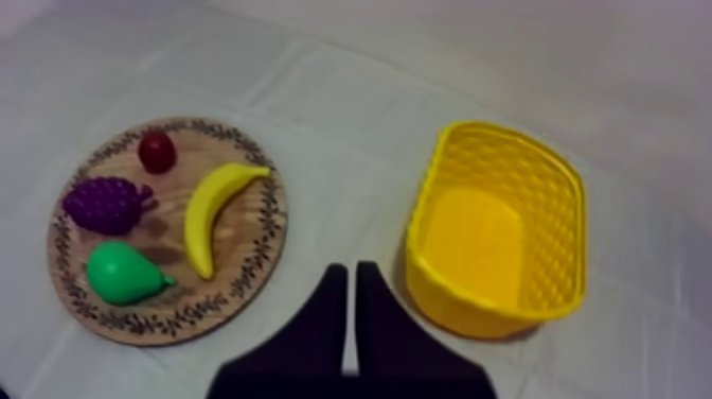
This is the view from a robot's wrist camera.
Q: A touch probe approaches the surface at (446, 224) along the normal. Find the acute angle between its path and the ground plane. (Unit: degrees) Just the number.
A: 88
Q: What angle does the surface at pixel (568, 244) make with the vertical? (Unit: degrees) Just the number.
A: 11
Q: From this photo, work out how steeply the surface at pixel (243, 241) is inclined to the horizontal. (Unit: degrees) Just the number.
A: 11
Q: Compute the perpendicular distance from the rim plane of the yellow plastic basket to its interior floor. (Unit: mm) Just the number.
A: 105
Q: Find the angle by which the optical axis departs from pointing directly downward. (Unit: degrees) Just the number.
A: 34
